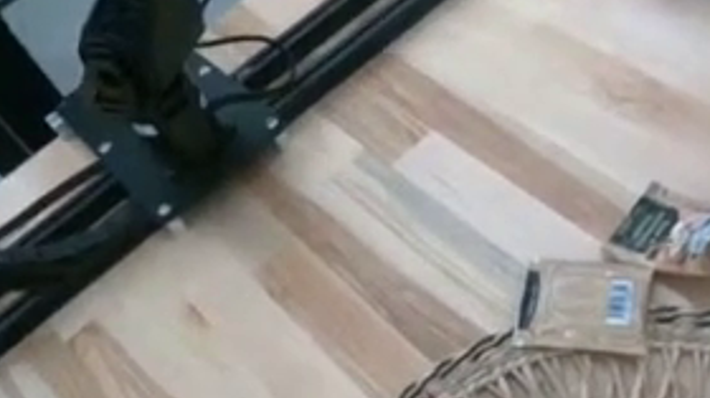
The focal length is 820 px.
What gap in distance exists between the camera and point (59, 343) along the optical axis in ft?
2.004

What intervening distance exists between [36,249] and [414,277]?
28.4 centimetres

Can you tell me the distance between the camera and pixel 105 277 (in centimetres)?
63.9

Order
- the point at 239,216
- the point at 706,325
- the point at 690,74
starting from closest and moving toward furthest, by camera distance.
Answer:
the point at 706,325
the point at 690,74
the point at 239,216

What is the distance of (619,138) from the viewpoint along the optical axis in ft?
1.863

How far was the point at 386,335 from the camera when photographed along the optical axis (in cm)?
52.4

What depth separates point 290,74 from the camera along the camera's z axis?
0.701 m

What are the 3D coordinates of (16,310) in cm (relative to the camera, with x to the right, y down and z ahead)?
(-25.5, 8.5, 62.4)

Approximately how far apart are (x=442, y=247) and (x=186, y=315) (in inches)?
7.47

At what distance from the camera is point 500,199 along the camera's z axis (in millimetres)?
567

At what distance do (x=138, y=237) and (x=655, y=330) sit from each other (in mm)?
391

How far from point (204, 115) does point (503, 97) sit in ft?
0.748

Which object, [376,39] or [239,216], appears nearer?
[239,216]

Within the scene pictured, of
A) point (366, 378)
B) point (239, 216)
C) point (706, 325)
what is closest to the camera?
point (706, 325)

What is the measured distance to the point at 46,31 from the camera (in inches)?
84.94

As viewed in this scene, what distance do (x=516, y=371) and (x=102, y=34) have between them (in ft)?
1.116

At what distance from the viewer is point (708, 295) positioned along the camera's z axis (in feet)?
1.551

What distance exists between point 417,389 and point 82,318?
27.7cm

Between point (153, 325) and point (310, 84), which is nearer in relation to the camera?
point (153, 325)

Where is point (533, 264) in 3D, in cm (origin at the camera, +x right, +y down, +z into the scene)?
(11.3, 4.2, 51.5)

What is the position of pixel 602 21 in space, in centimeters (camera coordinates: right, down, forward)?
(19.1, -13.5, 64.5)

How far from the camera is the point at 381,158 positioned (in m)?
0.626

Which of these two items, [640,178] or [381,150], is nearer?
[640,178]
